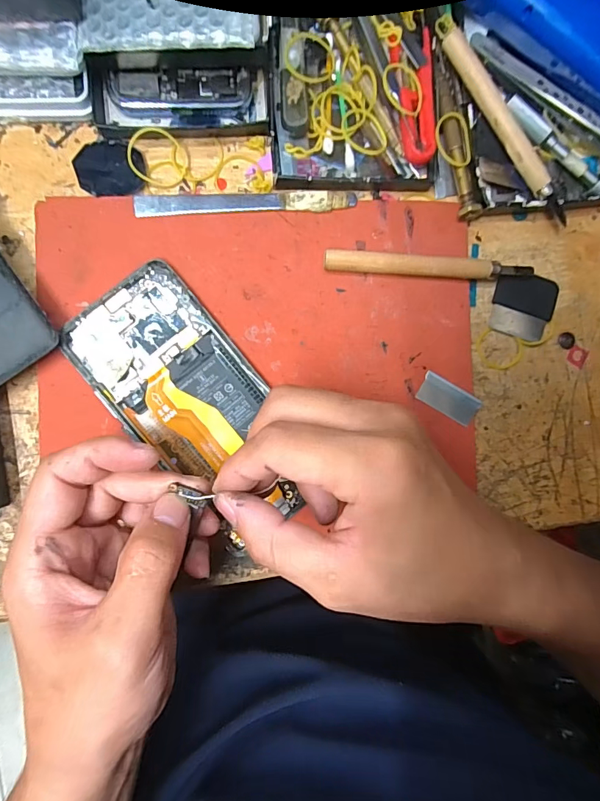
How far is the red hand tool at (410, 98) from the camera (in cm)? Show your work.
Edges: (422, 28), (431, 161)
Physical size across the line of sight ≈ 7.6 cm
Size in the image = √((431 − 422)² + (161 − 28)²) = 133 px
Focal length ≈ 430 px
Distance from the camera = focal length × physical size / size in the image = 430 × 7.6 / 133 = 24.6 cm
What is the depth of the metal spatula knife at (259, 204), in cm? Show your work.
Edges: (133, 207), (358, 201)
Physical size across the line of sight ≈ 12.9 cm
Size in the image = √((358 − 133)² + (207 − 201)²) = 225 px
Distance from the camera = focal length × physical size / size in the image = 430 × 12.9 / 225 = 24.7 cm
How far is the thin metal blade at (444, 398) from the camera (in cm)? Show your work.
Edges: (421, 384), (476, 416)
Physical size across the line of sight ≈ 3.8 cm
Size in the image = √((476 − 421)² + (416 − 384)²) = 64 px
Distance from the camera = focal length × physical size / size in the image = 430 × 3.8 / 64 = 25.5 cm
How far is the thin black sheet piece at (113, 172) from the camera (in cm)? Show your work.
Edges: (72, 167), (146, 167)
Physical size across the line of sight ≈ 4.1 cm
Size in the image = 146 − 72 = 74 px
Distance from the camera = focal length × physical size / size in the image = 430 × 4.1 / 74 = 23.8 cm
